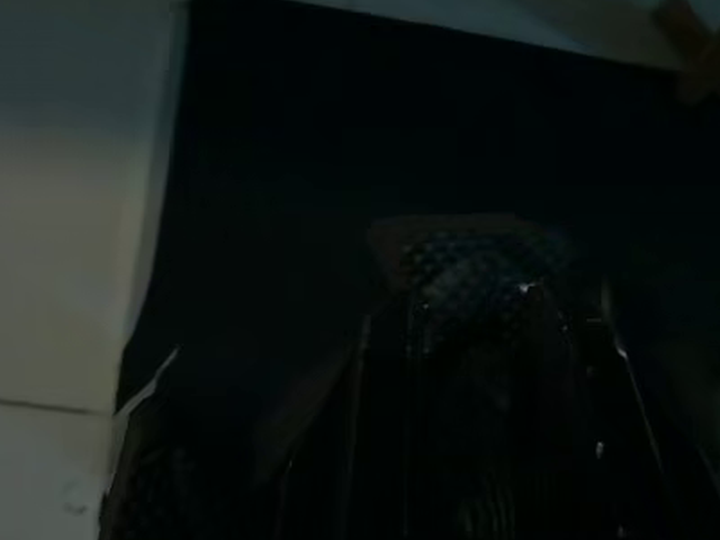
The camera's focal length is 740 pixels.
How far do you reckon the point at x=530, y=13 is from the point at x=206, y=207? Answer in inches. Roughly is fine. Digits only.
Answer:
14
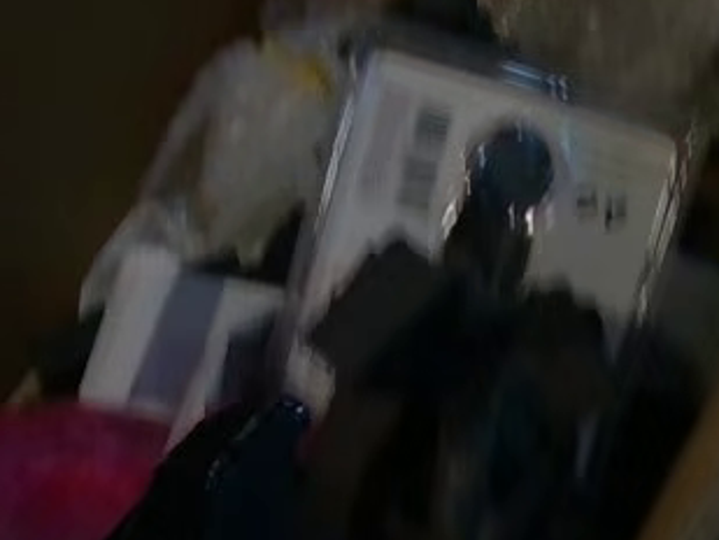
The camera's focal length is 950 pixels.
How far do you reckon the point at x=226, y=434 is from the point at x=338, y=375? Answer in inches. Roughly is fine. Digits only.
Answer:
4
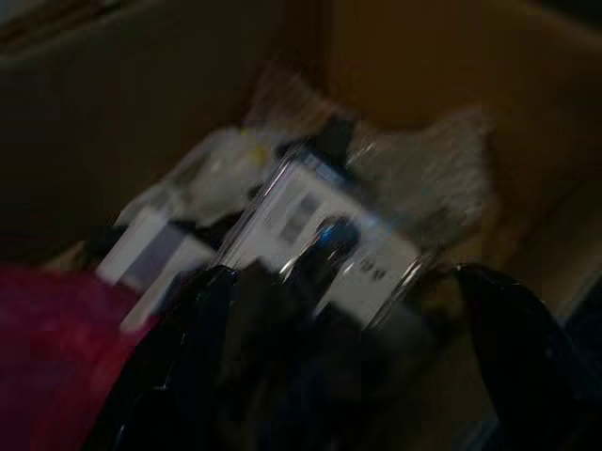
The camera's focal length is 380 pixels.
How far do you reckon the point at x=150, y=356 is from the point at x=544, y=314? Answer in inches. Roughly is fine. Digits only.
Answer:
3
